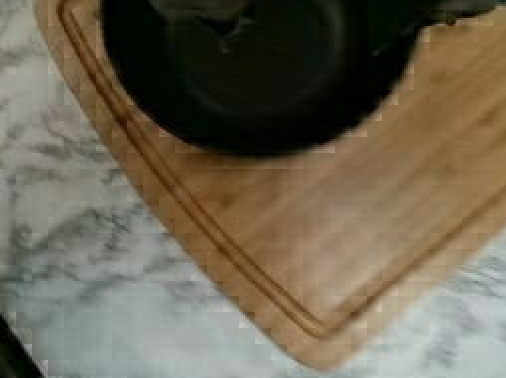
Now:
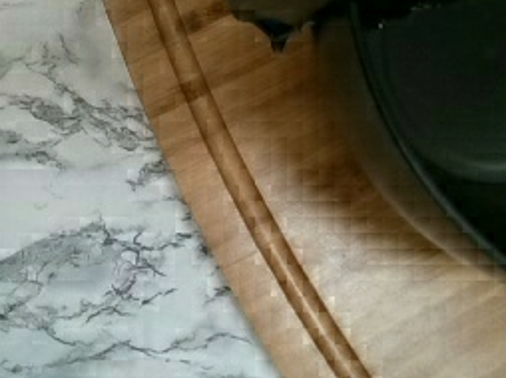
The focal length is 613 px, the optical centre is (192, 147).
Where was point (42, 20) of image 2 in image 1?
[37, 98]
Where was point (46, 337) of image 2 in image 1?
[69, 278]
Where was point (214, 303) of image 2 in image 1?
[161, 240]
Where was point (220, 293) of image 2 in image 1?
[164, 234]
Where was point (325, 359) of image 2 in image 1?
[223, 254]
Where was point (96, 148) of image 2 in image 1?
[79, 164]
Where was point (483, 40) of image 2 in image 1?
[273, 56]
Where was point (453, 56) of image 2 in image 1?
[257, 69]
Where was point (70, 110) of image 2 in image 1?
[61, 146]
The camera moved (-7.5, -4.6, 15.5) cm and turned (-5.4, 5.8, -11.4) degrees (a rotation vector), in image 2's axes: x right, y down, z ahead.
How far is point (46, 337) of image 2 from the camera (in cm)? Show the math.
Match in image 1: (69, 278)
Lens distortion: small
Corrected for the turn = (69, 278) rotated by (5.4, -5.8, 11.4) degrees = (-13, 188)
Disparity in y = 188 - 337 = -149 px
Pixels from centre = 188 - 147 = 41 px
Depth = (focal length × move down - pixels from centre × move ahead) / disparity = (613 × (-4.6) - 41 × 15.5) / (-149) = (-2819.8 - 635.5) / (-149) = -3455.3 / (-149) = 23.2 cm
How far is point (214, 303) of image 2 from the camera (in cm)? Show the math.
Match in image 1: (161, 240)
Lens distortion: small
Corrected for the turn = (161, 240) rotated by (5.4, -5.8, 11.4) degrees = (87, 168)
Disparity in y = 168 - 303 = -135 px
Pixels from centre = 168 - 147 = 21 px
Depth = (focal length × move down - pixels from centre × move ahead) / disparity = (613 × (-4.6) - 21 × 15.5) / (-135) = (-2819.8 - 325.5) / (-135) = -3145.3 / (-135) = 23.3 cm
